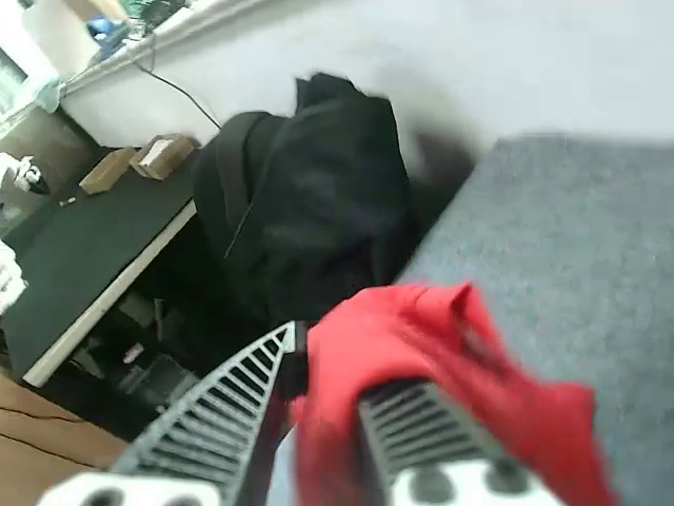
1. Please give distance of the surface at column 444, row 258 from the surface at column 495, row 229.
about 5.5 cm
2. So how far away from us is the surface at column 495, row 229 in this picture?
about 45.6 cm
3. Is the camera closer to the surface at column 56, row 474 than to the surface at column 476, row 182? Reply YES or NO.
NO
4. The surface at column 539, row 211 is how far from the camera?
about 44.2 cm
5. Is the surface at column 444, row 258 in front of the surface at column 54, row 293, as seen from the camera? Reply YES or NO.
YES
